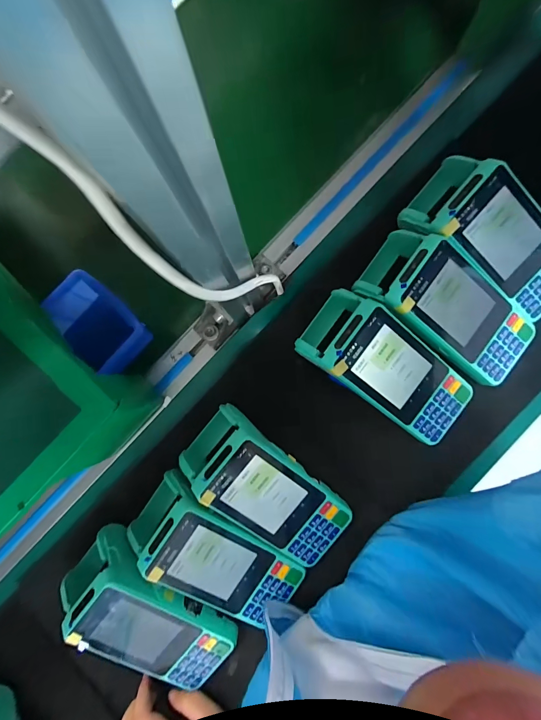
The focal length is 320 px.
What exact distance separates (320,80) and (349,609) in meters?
0.56

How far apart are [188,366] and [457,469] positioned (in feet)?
1.01

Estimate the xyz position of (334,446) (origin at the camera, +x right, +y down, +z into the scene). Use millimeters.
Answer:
(69, 94, 344)

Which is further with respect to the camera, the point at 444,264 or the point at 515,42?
the point at 515,42

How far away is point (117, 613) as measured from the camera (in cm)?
28.1

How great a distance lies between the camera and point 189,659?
30.2cm

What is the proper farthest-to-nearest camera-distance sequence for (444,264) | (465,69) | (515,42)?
(465,69), (515,42), (444,264)

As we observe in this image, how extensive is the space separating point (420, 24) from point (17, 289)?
20.00 inches

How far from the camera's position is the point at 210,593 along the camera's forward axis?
298mm

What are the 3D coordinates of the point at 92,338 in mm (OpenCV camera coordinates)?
(-223, -27, 398)

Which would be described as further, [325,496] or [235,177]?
[235,177]

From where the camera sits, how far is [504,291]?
30.7 centimetres

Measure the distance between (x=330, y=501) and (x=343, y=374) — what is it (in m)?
0.13

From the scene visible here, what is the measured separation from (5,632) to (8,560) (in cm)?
7.8

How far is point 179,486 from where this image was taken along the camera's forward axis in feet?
1.01

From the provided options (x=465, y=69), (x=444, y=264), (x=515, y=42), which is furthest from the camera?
(x=465, y=69)

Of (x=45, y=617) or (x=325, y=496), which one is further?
(x=45, y=617)

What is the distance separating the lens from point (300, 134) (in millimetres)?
421

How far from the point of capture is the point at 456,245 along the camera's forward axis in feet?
0.94

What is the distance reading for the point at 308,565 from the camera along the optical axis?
31.1cm

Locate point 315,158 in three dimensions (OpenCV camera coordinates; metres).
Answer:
(0.062, -0.276, 0.434)

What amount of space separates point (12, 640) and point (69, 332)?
34.9cm

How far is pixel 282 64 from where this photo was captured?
0.39m
